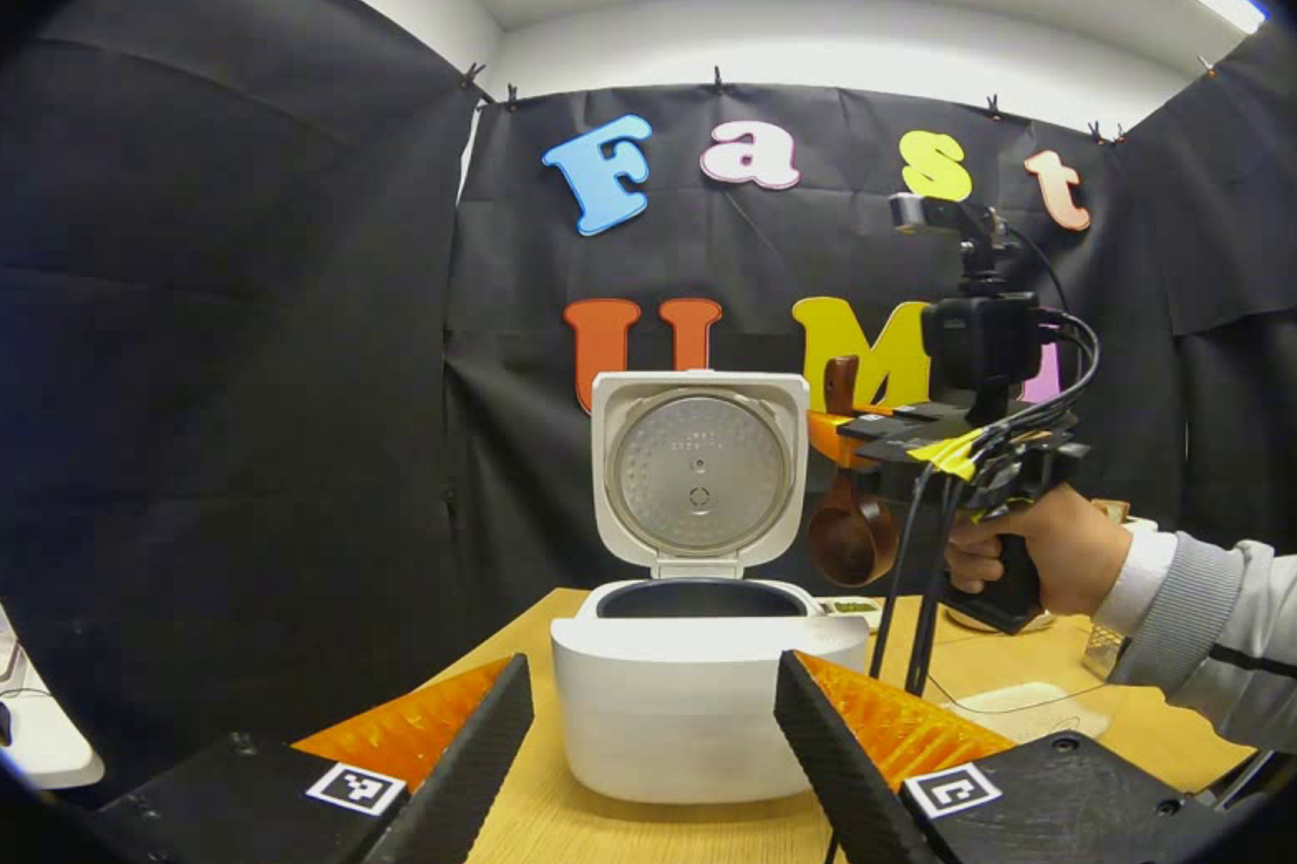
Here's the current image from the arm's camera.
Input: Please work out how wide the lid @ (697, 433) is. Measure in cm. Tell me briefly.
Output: About 23.3 cm.
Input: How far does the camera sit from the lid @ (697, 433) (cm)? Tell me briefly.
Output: About 57.2 cm.
